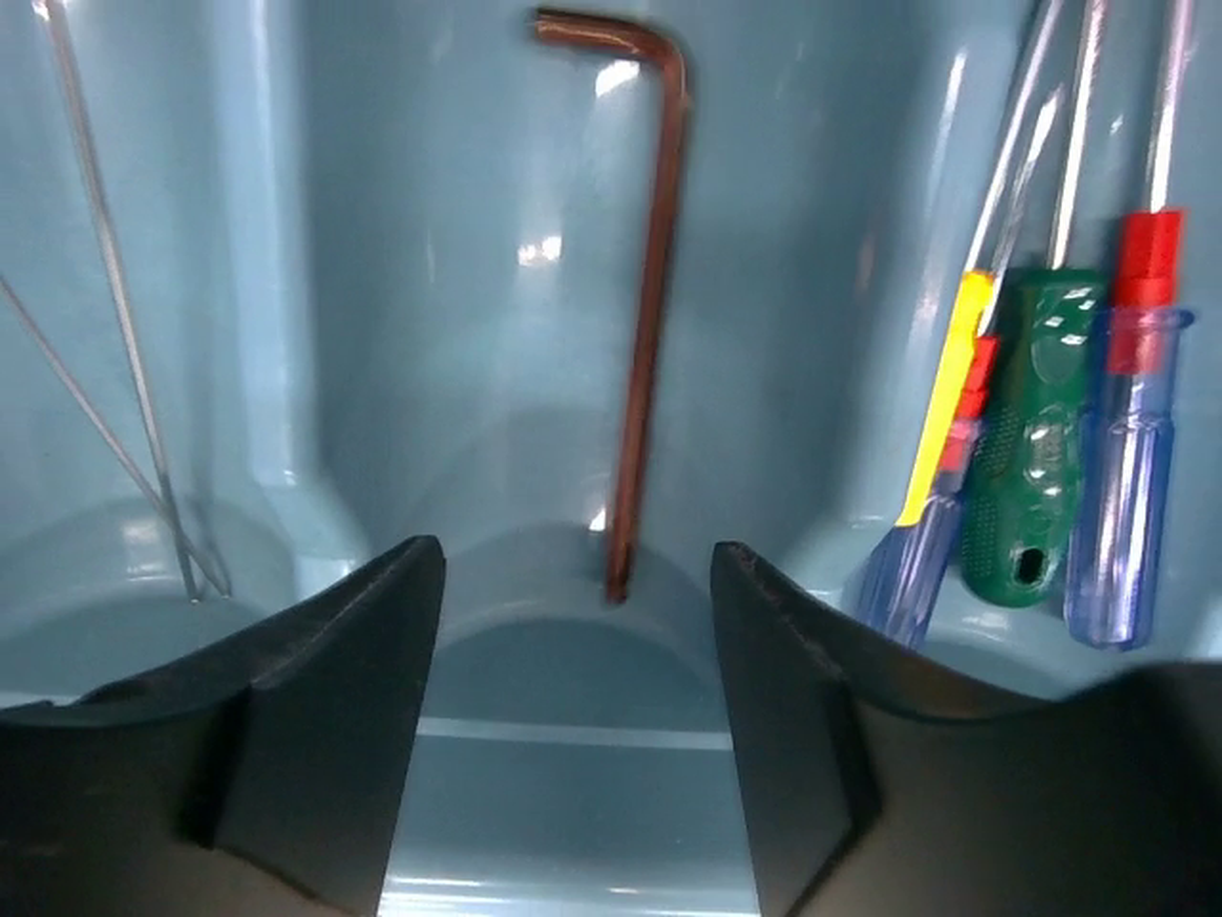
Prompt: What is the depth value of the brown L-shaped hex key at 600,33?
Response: Around 6.7 in

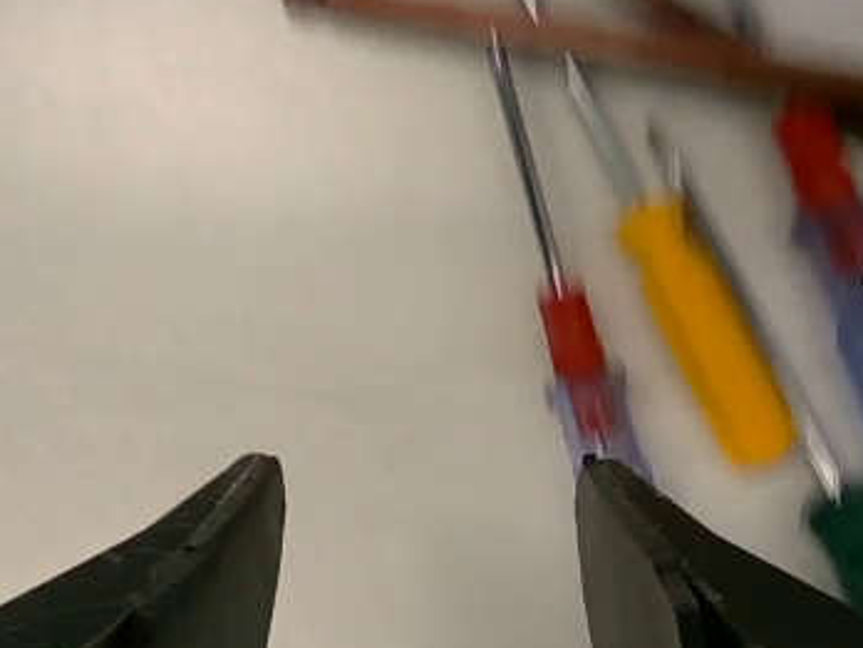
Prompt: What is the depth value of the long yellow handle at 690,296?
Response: Around 9.1 in

